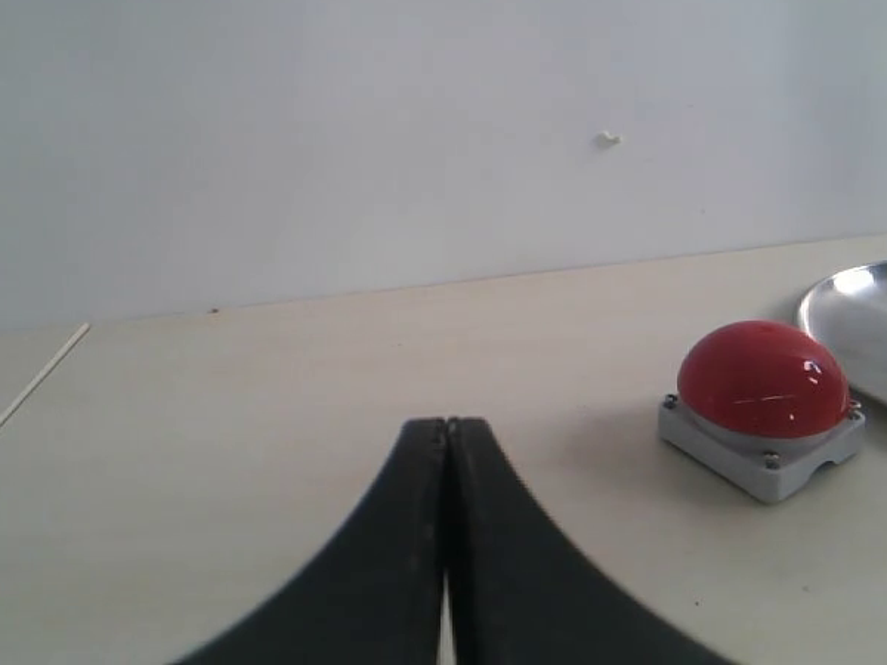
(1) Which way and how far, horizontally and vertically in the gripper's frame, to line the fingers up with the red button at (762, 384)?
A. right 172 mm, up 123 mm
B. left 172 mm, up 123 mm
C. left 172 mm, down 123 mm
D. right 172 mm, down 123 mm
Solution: D.
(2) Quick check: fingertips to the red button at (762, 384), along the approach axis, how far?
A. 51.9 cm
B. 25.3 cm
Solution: B.
